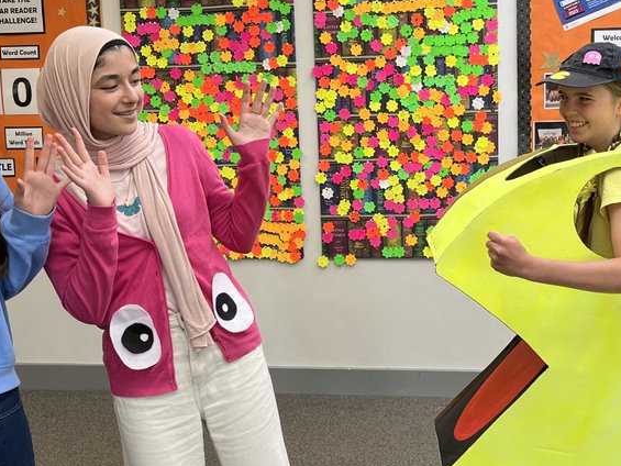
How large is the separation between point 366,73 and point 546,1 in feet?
2.92

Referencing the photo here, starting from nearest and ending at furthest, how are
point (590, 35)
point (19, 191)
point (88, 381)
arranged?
point (19, 191), point (590, 35), point (88, 381)

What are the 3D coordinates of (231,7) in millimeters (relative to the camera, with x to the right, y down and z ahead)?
(-372, -1082, 4584)

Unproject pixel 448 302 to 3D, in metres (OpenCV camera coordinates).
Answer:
(0.68, 0.34, 4.54)

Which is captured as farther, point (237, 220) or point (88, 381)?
point (88, 381)

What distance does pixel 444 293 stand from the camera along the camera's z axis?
4.55 m

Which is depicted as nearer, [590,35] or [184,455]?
[184,455]

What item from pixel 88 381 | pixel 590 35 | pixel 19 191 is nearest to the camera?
pixel 19 191

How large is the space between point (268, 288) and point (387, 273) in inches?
24.2

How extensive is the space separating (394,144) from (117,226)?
8.81 ft

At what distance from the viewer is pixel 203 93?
4643 mm

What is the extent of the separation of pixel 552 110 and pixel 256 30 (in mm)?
1458

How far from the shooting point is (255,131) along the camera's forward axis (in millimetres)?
2126

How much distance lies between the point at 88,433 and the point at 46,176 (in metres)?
2.81

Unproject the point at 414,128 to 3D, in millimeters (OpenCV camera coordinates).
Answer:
(497, -495, 4424)

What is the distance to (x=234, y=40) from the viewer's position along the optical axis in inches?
181

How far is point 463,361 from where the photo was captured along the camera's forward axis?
457 centimetres

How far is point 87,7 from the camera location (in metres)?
4.79

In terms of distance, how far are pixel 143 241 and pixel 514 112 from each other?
276 cm

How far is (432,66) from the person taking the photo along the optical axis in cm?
437

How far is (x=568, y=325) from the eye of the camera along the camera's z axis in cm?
189

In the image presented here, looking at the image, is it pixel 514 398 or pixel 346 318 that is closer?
pixel 514 398

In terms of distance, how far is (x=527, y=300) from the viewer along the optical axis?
1.90 m
